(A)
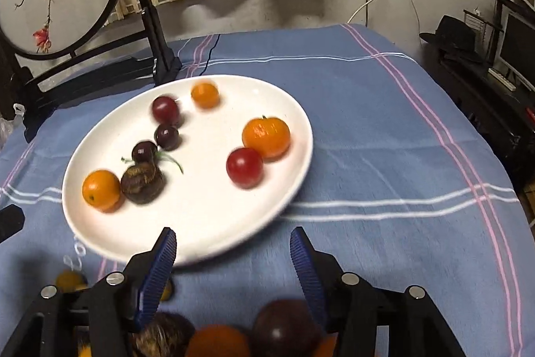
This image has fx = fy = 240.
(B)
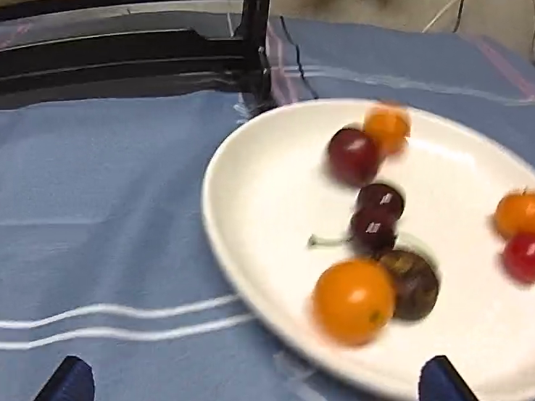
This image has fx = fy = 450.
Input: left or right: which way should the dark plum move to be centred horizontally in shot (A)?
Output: right
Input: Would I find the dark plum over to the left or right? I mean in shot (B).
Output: right
